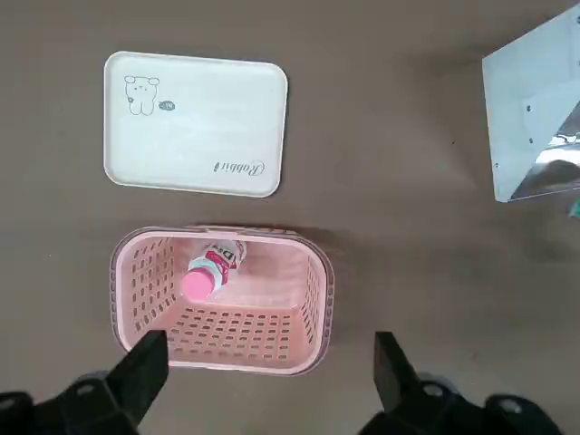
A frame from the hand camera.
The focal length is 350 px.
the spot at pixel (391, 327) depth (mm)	651
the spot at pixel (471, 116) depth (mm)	585
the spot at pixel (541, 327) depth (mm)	642
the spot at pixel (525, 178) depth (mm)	525
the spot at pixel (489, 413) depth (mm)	92
